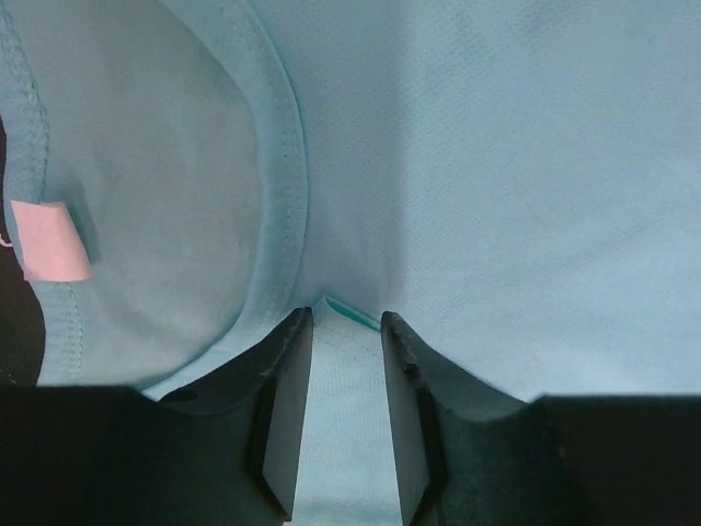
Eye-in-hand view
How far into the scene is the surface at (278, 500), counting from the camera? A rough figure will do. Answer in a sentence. The surface at (278, 500) sits about 9cm away.
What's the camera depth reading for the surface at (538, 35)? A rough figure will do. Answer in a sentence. It's roughly 11cm from the lens.
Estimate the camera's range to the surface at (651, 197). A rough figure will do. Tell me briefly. Around 14cm.
